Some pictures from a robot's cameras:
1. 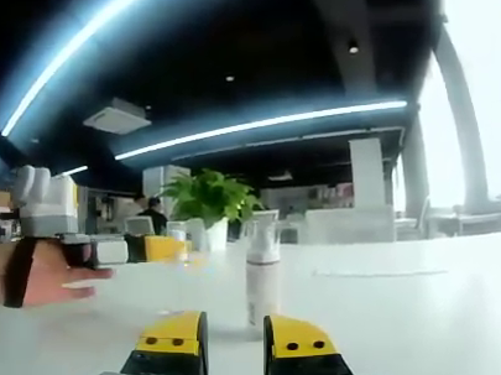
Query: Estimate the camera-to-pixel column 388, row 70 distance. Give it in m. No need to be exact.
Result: 2.9
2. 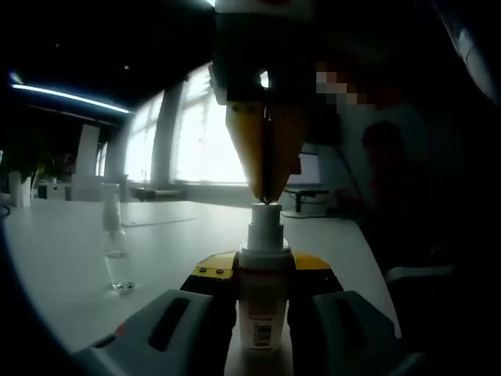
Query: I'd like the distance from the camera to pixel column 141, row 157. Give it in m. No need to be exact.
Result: 2.6
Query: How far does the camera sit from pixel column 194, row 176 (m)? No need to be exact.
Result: 1.9
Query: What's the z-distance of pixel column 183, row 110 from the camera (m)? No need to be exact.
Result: 2.1
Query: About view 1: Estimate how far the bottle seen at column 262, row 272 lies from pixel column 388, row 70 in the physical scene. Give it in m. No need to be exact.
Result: 3.6
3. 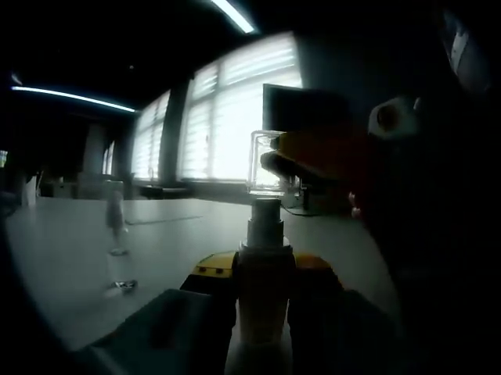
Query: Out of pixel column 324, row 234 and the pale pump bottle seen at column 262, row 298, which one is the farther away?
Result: pixel column 324, row 234
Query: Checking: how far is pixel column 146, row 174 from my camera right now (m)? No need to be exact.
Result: 2.6
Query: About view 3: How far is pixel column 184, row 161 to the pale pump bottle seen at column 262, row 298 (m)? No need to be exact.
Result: 2.2
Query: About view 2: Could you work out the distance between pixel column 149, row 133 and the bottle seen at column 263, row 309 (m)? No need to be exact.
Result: 3.3
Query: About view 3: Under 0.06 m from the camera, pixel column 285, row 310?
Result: no
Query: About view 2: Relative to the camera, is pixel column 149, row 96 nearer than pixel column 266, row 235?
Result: no
